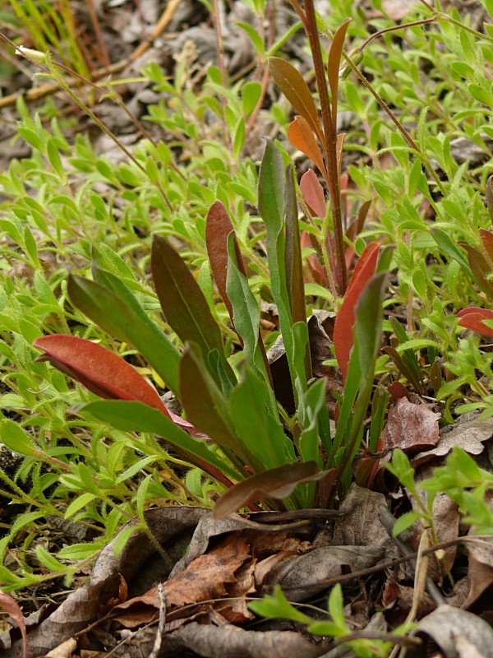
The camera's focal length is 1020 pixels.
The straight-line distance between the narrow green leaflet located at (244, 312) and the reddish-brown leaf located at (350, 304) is 4.1 cm.
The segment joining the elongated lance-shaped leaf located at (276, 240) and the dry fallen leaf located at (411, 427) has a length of 7.6 cm.
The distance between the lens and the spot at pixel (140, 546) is 33.5 cm.
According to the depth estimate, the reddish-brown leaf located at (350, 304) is 30.7 cm from the camera.
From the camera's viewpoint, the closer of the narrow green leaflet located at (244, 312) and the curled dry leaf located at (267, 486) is the curled dry leaf.
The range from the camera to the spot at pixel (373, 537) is 31.1 cm.
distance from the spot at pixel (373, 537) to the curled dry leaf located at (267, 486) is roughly 4.4 cm
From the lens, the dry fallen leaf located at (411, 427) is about 33.6 cm away.
